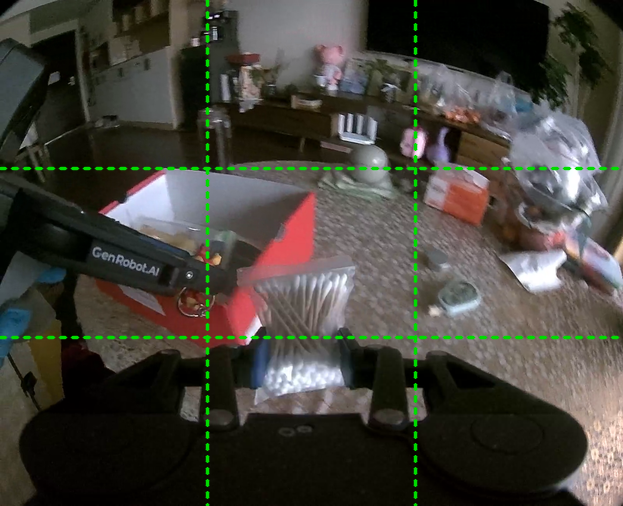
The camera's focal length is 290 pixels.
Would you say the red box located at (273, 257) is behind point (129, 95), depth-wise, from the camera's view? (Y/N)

N

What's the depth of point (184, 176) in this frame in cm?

43.4 cm

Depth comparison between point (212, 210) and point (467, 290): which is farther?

point (212, 210)

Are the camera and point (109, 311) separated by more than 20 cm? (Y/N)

Y

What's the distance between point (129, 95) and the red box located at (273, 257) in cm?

389.6 cm

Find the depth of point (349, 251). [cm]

45.3 cm

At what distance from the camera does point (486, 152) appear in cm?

130.6 cm

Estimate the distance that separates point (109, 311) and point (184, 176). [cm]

24.5 cm

